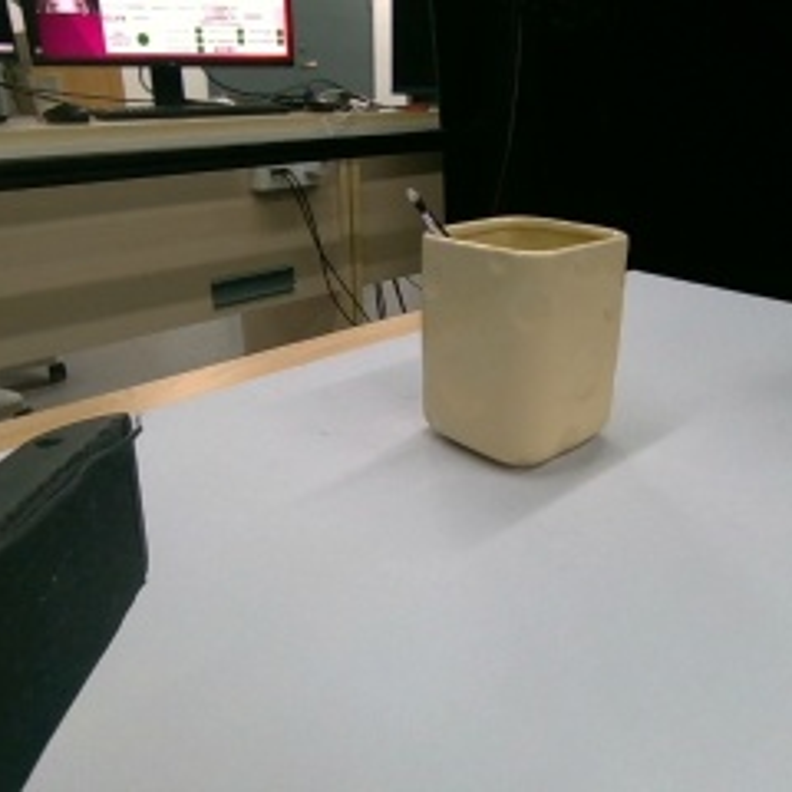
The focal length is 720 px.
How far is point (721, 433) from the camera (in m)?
0.392
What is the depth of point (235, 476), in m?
0.358
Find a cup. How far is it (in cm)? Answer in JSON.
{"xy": [523, 272], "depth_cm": 31.2}
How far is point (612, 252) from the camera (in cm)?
33.7
